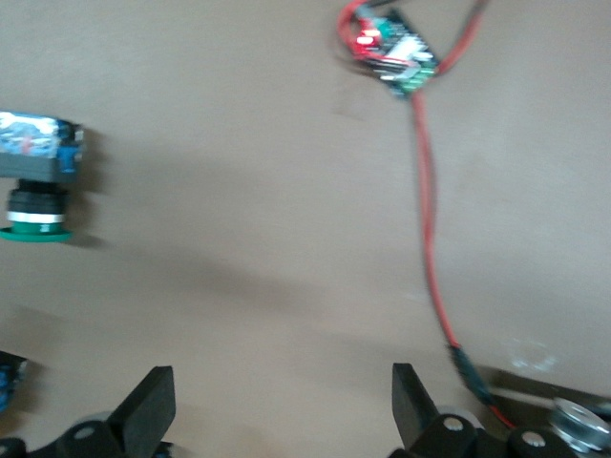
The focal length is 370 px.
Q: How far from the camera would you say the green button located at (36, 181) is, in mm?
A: Approx. 228 mm
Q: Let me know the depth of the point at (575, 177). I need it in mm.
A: Approx. 270 mm
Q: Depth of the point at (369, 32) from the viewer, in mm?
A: Approx. 235 mm
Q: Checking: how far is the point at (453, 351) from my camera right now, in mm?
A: Approx. 287 mm
